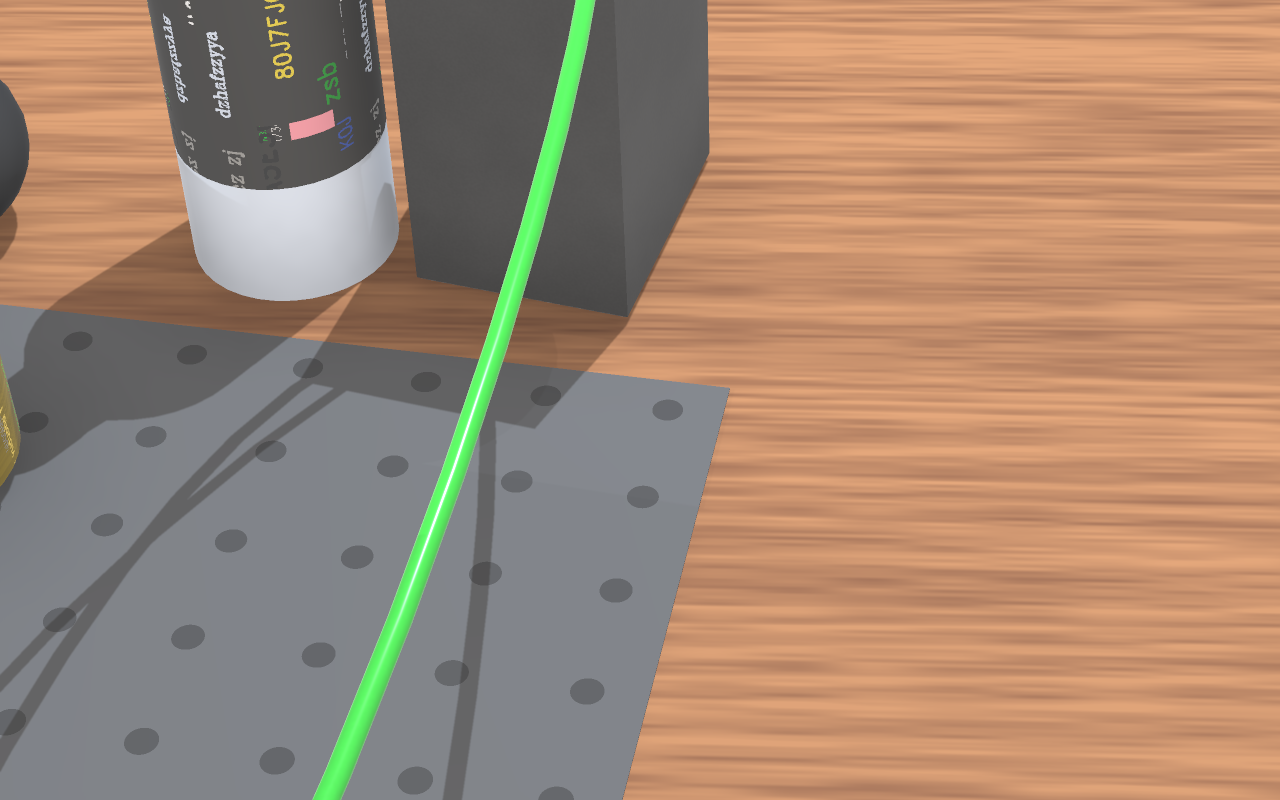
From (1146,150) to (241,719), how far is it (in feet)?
1.081

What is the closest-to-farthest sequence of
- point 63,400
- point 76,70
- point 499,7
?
point 499,7 → point 63,400 → point 76,70

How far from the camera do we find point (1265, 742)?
23.34 inches

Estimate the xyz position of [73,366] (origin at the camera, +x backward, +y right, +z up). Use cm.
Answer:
(-70.3, -15.7, 0.9)

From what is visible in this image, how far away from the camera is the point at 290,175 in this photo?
2.271 ft

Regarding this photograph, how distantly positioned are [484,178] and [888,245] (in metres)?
0.123

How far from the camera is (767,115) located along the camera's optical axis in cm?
78.1

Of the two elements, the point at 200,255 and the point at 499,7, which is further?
the point at 200,255

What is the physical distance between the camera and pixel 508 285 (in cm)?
43.8

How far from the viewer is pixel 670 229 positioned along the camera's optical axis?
2.414ft

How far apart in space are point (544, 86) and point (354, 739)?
0.316 m

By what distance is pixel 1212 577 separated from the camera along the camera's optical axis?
63.2 centimetres

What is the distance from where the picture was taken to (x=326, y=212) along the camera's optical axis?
0.705 metres

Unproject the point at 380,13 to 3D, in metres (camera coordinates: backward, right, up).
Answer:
(-0.828, -0.085, 0.126)

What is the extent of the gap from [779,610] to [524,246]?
20.7 cm

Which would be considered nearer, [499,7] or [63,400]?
[499,7]

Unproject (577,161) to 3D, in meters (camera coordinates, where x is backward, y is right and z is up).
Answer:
(-0.677, -0.017, 0.064)

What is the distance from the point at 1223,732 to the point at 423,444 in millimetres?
221

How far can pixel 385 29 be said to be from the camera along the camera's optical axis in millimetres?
821

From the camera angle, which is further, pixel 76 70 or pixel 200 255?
pixel 76 70

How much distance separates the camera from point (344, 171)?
70.0cm

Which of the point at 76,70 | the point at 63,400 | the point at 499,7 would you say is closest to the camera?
the point at 499,7
